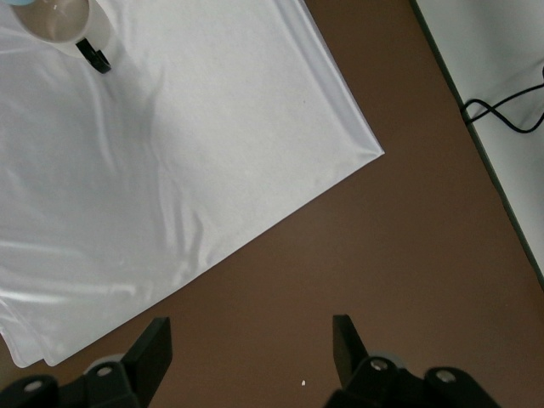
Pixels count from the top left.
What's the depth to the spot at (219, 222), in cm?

56.1

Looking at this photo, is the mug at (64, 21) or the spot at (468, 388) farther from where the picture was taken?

mug at (64, 21)

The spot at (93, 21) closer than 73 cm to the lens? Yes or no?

Yes

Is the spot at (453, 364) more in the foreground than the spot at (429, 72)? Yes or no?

No

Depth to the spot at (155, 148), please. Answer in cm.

52.6

